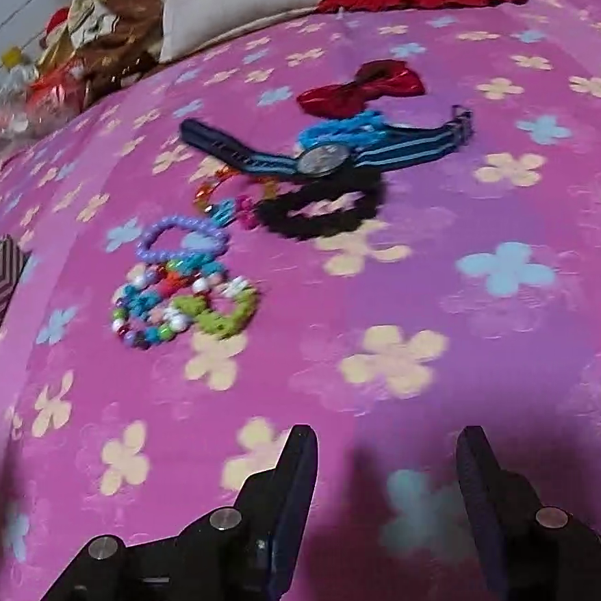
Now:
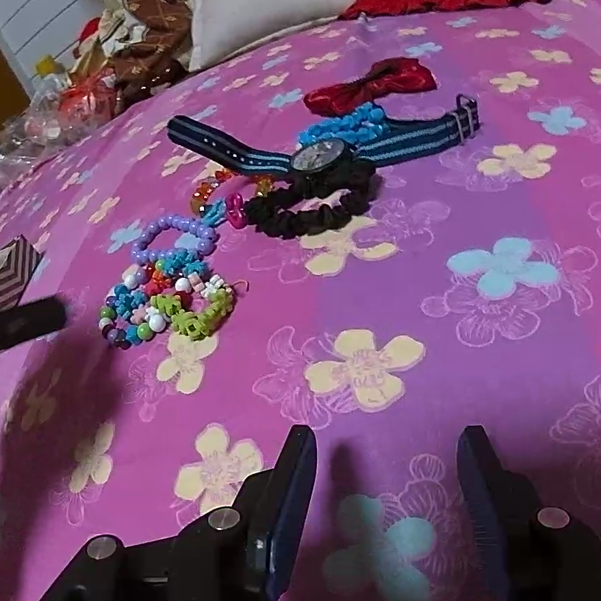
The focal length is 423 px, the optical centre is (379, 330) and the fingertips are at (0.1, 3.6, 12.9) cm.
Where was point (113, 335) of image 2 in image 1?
[130, 336]
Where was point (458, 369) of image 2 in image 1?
[474, 360]
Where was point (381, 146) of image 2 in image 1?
[384, 152]
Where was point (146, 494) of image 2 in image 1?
[191, 489]
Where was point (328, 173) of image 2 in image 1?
[335, 177]
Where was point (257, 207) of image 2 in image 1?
[268, 209]
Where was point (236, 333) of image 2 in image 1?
[265, 331]
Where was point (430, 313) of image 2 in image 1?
[449, 310]
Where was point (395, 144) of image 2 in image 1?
[398, 151]
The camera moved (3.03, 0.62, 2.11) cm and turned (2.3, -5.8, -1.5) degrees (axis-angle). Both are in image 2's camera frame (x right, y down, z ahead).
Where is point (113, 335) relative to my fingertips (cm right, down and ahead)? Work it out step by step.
Same point in image 1: (130, 336)
Lens distortion: too large to triangulate
Depth ~ 20.7 cm
Right of the camera ~ -15.2 cm
Down from the camera ~ 0.2 cm
From the fingertips = (right, down, depth) - fingertips = (-15.2, 0.2, 20.7) - (0.1, 3.6, 12.9) = (-15.3, -3.4, 7.8) cm
Is that point where the fingertips would close? no
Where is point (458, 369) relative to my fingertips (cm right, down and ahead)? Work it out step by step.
Same point in image 1: (474, 360)
Lens distortion: small
With the camera's turn undone = (474, 360) rotated by (-2.3, 5.8, 1.5) degrees = (520, 381)
Shift in x = 520 - 458 = 62 px
Pixels from centre = 520 - 379 = 141 px
Depth = (focal length * move right - pixels from centre * move ahead) / shift = (423 * 3.03 - 141 * 2.11) / 62 = (1281.69 - 297.51) / 62 = 984.18 / 62 = 15.9 cm
Right of the camera = (x - centre x) * depth / focal length = (458 - 379) * 15.9 / 423 = 3.0 cm
Down from the camera = (y - centre y) * depth / focal length = (369 - 330) * 15.9 / 423 = 1.5 cm
From the fingertips = (right, down, depth) - fingertips = (3.0, 1.5, 15.9) - (0.1, 3.6, 12.9) = (2.9, -2.1, 3.0) cm
Is that point where the fingertips would close? no
